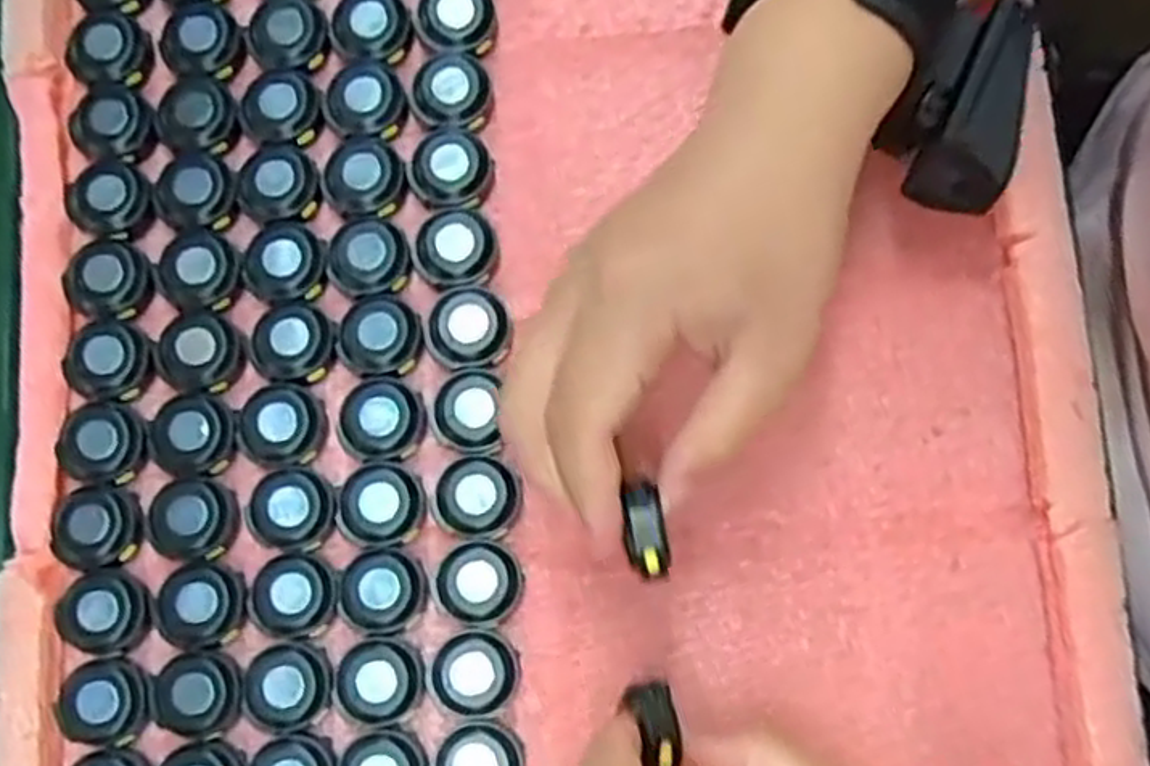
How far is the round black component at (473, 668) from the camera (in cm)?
35.8
